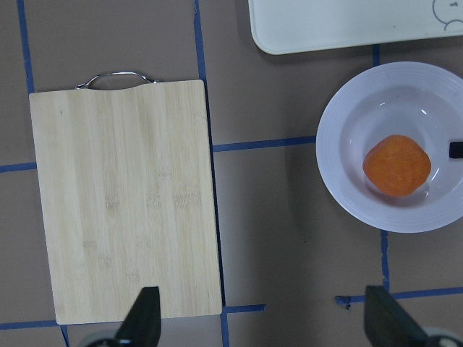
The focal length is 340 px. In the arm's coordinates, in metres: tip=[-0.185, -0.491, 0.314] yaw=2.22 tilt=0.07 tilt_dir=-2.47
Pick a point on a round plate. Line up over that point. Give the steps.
Round plate: pixel (410, 99)
Going straight down, the gripper lands at: (244, 205)
Offset right in the image ≈ 0.222 m
Offset up in the image ≈ 0.139 m
Image right, in the arm's axes = (cos(yaw), sin(yaw)) = (cos(2.22), sin(2.22)) = (-0.605, 0.797)
Image up, in the arm's axes = (-sin(yaw), cos(yaw)) = (-0.797, -0.605)
Move = offset right × image right + offset up × image up = 0.222 × (-0.605, 0.797) + 0.139 × (-0.797, -0.605) = (-0.245, 0.093) m
Goal = tip + move = (-0.185, -0.491) + (-0.245, 0.093) = (-0.430, -0.398) m
Distance to move = √((-0.245)² + 0.093²) = 0.262 m
Lined up already (within 0.02 m)? 0.262 ≥ 0.02, so no
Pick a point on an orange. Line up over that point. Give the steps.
Orange: pixel (396, 164)
Going straight down, the gripper lands at: (244, 205)
Offset right in the image ≈ 0.187 m
Offset up in the image ≈ 0.055 m
Image right, in the arm's axes = (cos(yaw), sin(yaw)) = (cos(2.22), sin(2.22)) = (-0.605, 0.797)
Image up, in the arm's axes = (-sin(yaw), cos(yaw)) = (-0.797, -0.605)
Move = offset right × image right + offset up × image up = 0.187 × (-0.605, 0.797) + 0.055 × (-0.797, -0.605) = (-0.157, 0.116) m
Goal = tip + move = (-0.185, -0.491) + (-0.157, 0.116) = (-0.342, -0.375) m
Distance to move = √((-0.157)² + 0.116²) = 0.195 m
Lined up already (within 0.02 m)? 0.195 ≥ 0.02, so no
